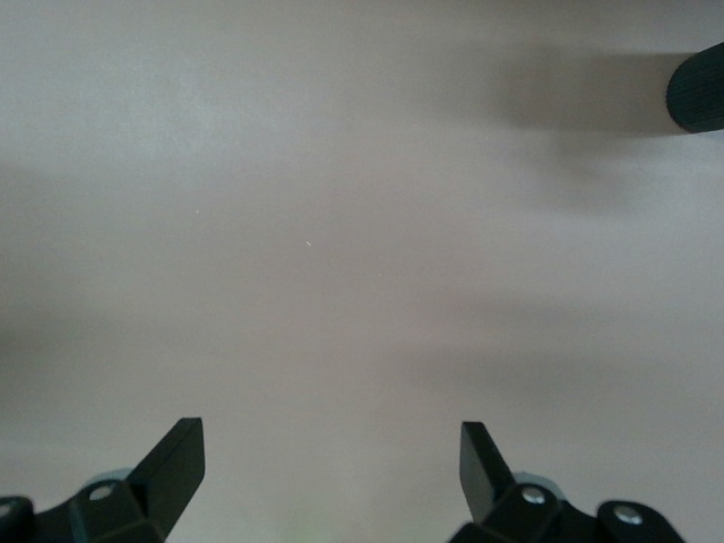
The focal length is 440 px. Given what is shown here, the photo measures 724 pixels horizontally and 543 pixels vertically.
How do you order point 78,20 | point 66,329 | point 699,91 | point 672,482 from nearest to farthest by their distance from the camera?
point 699,91, point 78,20, point 66,329, point 672,482

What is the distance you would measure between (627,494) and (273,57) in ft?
2.565

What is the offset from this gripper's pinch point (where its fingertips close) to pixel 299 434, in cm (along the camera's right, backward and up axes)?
(-8.3, -46.1, -17.1)

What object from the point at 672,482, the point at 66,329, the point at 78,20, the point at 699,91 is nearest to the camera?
the point at 699,91

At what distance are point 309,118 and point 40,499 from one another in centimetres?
67.9

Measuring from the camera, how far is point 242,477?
2.092ft

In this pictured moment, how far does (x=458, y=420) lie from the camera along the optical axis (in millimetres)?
619

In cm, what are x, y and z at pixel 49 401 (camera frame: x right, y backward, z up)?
(-44.8, -61.6, -18.2)

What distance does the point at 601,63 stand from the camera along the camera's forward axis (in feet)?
1.741

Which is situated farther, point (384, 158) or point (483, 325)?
point (483, 325)

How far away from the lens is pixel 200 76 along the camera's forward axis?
0.534 m

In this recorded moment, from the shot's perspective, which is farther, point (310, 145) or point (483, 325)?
point (483, 325)

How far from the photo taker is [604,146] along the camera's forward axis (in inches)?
21.61

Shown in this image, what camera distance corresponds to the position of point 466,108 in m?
0.541

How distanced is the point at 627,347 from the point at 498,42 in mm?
438

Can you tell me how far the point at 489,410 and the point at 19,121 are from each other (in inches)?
28.48

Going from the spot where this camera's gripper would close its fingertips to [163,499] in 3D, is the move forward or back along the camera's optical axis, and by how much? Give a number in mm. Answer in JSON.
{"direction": "back", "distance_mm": 43}

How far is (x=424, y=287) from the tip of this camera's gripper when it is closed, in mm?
431

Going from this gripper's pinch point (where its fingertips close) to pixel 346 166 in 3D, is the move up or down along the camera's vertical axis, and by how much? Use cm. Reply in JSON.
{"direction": "up", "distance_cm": 19.5}

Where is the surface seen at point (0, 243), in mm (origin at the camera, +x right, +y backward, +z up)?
(-482, -574, 39)

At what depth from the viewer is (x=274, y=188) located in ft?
1.836

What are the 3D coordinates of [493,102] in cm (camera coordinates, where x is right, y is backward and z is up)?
(16.0, -54.0, 21.2)

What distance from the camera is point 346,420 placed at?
2.033 feet

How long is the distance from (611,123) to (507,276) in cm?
22.9

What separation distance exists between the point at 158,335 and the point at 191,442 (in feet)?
1.673

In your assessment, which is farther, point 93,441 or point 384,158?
point 93,441

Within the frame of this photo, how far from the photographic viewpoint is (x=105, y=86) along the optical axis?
1.762 feet
